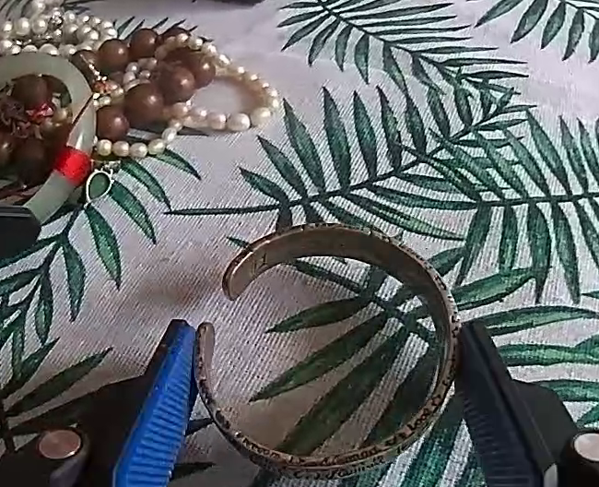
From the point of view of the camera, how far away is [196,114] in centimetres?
18.6

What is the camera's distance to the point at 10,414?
0.419 feet

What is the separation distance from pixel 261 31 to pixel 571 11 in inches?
5.81

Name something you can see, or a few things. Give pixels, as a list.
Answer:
- bronze cuff bracelet (339, 347)

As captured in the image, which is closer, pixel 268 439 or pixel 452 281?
pixel 268 439

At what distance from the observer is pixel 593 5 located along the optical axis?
236 millimetres

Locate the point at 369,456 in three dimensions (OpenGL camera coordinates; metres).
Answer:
(0.014, -0.043, -0.109)

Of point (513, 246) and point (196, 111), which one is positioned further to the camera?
point (196, 111)

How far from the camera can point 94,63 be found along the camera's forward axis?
20.5cm

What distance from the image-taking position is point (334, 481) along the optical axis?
11.5cm

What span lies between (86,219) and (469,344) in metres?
0.119

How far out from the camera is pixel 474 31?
221 millimetres

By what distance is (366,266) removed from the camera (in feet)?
0.493

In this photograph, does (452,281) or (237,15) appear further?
(237,15)

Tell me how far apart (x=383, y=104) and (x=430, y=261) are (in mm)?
68

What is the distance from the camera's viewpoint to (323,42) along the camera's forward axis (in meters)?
0.219

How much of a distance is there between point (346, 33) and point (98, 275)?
139 mm

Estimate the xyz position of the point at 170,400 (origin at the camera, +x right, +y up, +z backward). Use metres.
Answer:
(-0.024, -0.030, -0.103)
